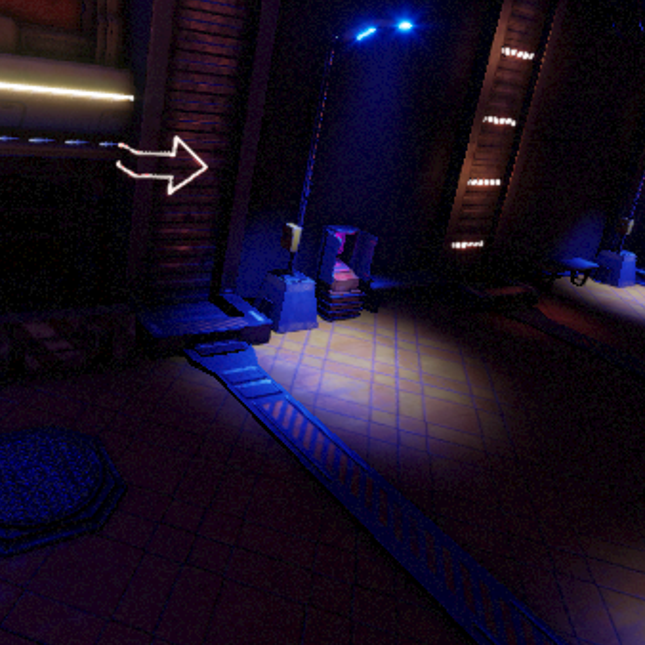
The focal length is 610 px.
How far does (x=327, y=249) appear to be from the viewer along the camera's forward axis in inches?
514

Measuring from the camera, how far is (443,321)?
15006mm

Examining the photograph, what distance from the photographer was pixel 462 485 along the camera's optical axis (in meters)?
9.28

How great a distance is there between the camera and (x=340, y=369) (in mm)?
11656

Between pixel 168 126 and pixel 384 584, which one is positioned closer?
pixel 384 584

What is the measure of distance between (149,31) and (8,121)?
2.78 m

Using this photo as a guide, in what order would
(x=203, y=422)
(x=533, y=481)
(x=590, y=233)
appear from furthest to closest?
1. (x=590, y=233)
2. (x=533, y=481)
3. (x=203, y=422)

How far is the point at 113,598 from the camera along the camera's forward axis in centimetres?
620

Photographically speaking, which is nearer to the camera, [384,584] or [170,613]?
[170,613]

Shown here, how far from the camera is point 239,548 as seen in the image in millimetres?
7188

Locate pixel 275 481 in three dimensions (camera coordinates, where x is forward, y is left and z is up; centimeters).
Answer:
(836, 68, -199)

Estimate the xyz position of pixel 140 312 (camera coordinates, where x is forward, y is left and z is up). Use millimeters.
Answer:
(11004, 3401, 229)

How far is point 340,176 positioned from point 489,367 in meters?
5.07

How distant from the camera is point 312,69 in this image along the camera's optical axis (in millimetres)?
12076

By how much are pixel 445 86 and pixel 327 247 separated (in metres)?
5.27

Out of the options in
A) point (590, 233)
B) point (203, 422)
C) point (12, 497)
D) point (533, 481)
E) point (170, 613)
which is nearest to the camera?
point (170, 613)

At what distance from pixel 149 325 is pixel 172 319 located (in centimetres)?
98

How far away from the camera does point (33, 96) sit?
891 centimetres

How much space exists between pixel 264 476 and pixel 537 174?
13796 mm

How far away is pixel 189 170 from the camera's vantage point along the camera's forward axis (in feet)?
36.4

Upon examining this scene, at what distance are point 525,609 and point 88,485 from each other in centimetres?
494

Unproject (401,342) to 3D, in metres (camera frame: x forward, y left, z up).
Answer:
(13.37, -1.54, -0.30)
